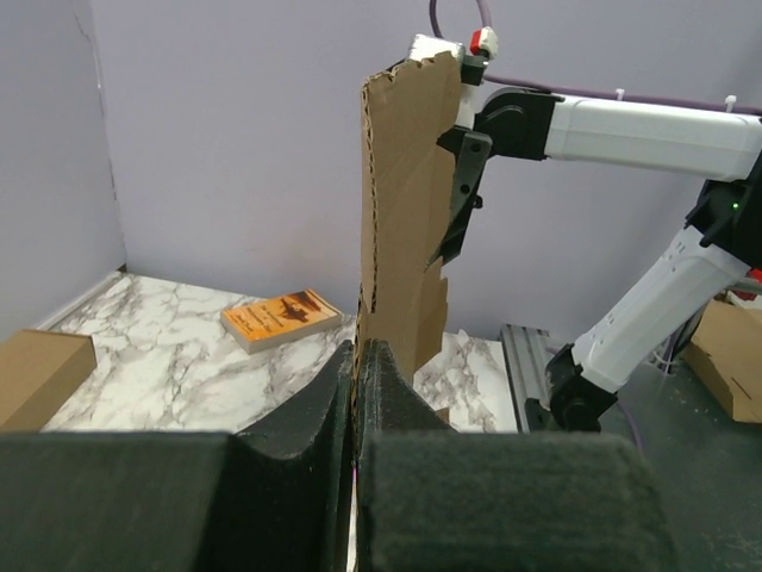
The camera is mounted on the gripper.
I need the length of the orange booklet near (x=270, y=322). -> 18.3 centimetres.
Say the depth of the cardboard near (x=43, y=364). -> 56.6 centimetres.
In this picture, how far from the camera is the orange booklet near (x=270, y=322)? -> 76.7 centimetres.
